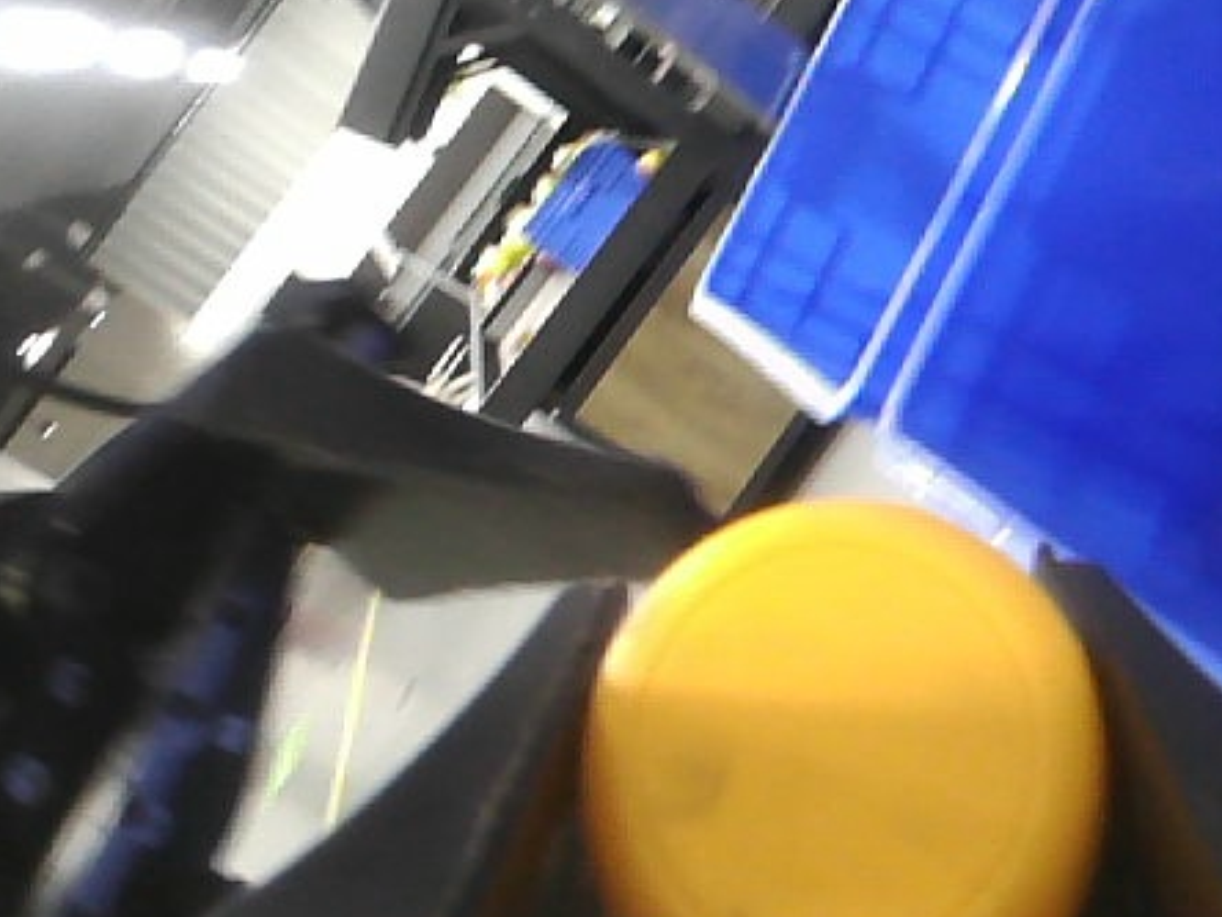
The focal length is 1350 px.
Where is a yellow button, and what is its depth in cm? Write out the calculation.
Pixel: (849, 761)
Edges: (587, 749), (1105, 749)
Span in the image = 1105 - 587 = 518 px
True span ~ 3.5 cm
Distance from the camera = focal length * true span / span in the image = 1350 * 3.5 / 518 = 9.1 cm
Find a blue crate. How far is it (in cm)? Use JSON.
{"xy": [829, 265], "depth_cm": 100.5}
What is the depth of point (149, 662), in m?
0.183
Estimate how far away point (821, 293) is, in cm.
100.4
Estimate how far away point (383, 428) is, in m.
0.191
